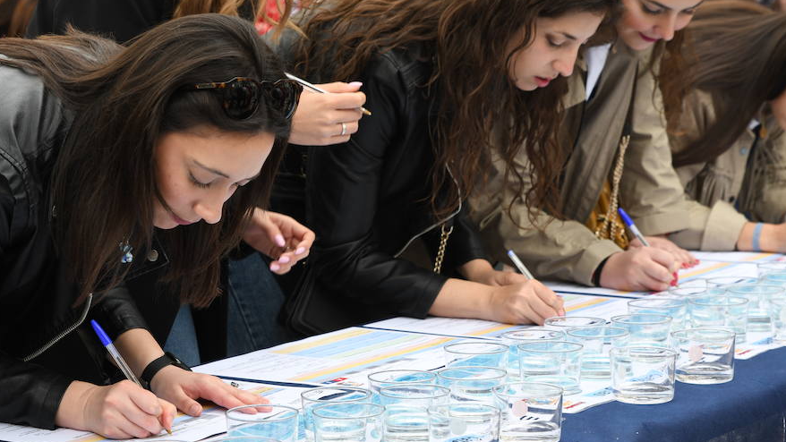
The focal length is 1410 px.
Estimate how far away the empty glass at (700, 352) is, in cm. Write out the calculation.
Opposite edges: (676, 356), (734, 356)
Physical span ≈ 10.0 cm
Apparent span = 734 − 676 = 58 px
Distance = focal length × physical span ÷ apparent span = 1410 × 10.0 ÷ 58 = 243.1 cm
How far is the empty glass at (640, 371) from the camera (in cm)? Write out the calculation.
Opposite edges: (611, 374), (675, 374)
Physical span ≈ 10.5 cm
Apparent span = 675 − 611 = 64 px
Distance = focal length × physical span ÷ apparent span = 1410 × 10.5 ÷ 64 = 231.3 cm
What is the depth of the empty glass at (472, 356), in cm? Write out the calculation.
Opposite edges: (444, 352), (508, 355)
Physical span ≈ 11.0 cm
Apparent span = √((508 − 444)² + (355 − 352)²) = 64 px
Distance = focal length × physical span ÷ apparent span = 1410 × 11.0 ÷ 64 = 242.3 cm
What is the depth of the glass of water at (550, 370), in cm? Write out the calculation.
Opposite edges: (519, 366), (580, 366)
Physical span ≈ 10.3 cm
Apparent span = 580 − 519 = 61 px
Distance = focal length × physical span ÷ apparent span = 1410 × 10.3 ÷ 61 = 238.1 cm
